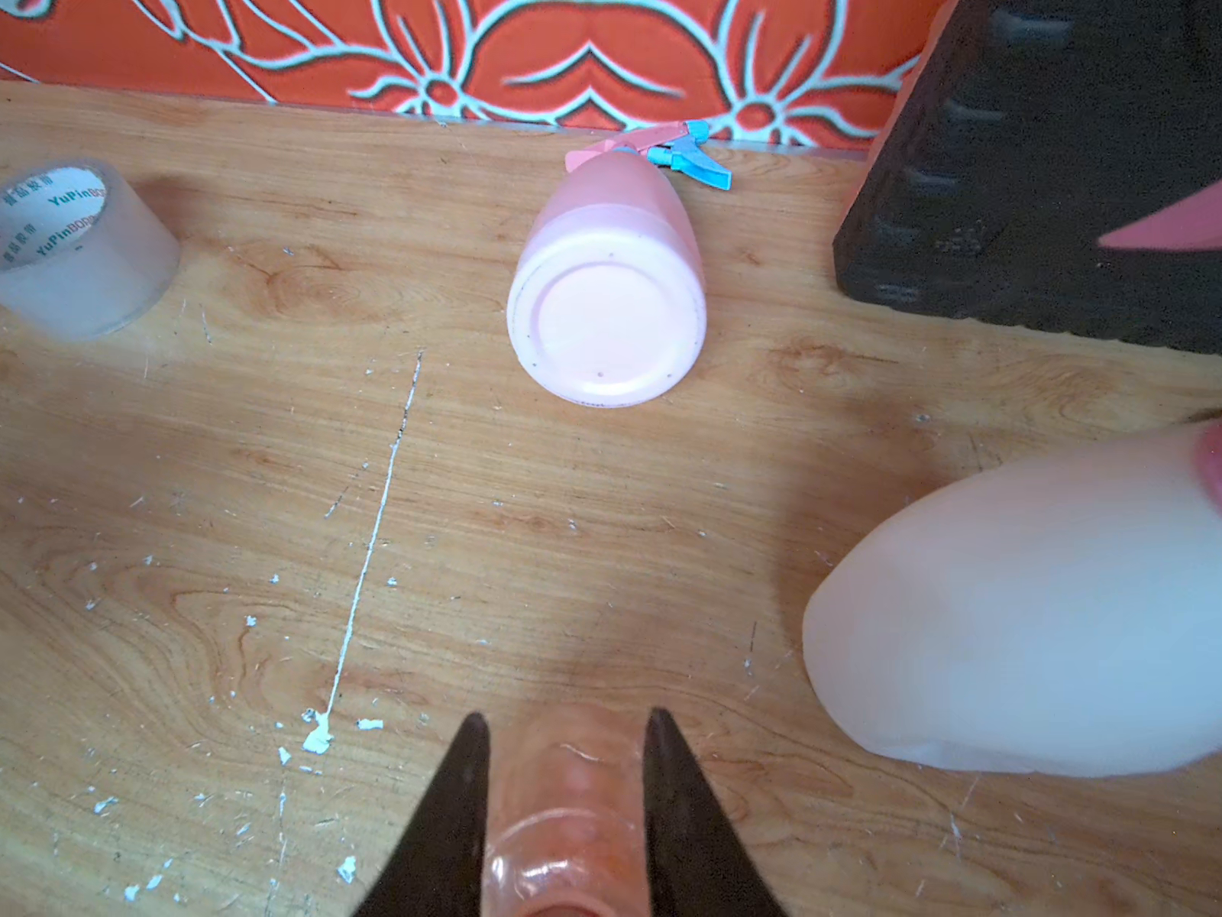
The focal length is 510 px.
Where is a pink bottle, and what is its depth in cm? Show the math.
Location: (608, 307)
Endpoints: (512, 288), (701, 270)
Size in the image = sqrt((701 - 512)^2 + (288 - 270)^2) = 190 px
Actual size: about 7.3 cm
Depth = focal length * actual size / size in the image = 510 * 7.3 / 190 = 19.6 cm
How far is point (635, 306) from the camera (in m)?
0.202
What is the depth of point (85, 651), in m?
0.225
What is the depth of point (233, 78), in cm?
42.3
